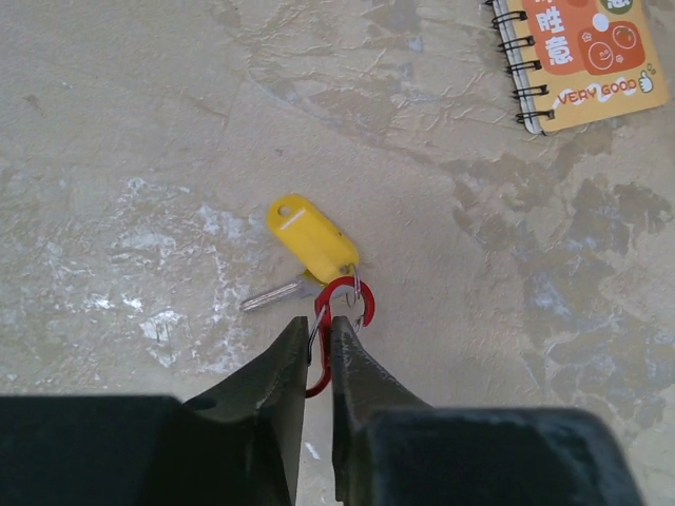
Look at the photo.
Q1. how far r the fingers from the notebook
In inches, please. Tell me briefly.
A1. 8 inches in a straight line.

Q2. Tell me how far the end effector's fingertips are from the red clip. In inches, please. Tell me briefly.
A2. 2 inches from the fingertips.

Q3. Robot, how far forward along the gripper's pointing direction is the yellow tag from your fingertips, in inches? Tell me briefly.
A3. It's 2 inches.

